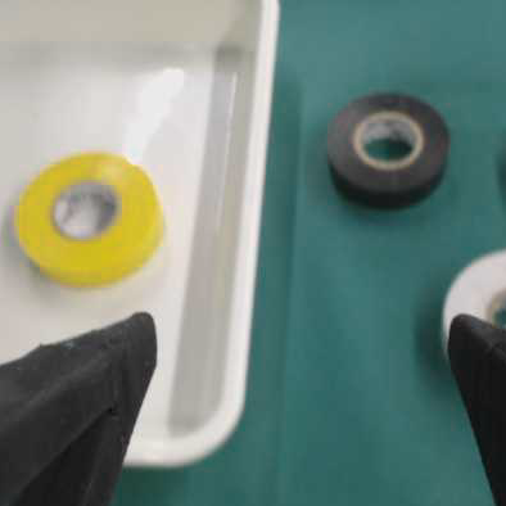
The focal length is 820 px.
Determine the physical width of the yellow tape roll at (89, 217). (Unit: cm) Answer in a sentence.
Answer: The breadth of the yellow tape roll at (89, 217) is about 7.3 cm.
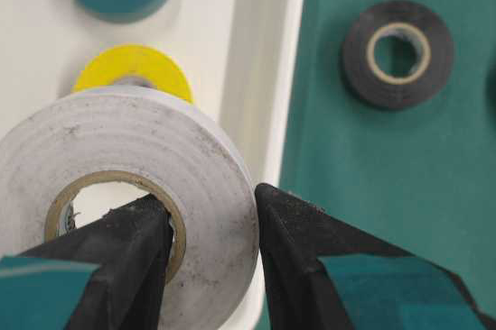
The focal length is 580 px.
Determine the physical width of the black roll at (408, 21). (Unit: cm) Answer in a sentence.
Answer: The breadth of the black roll at (408, 21) is about 6.8 cm.
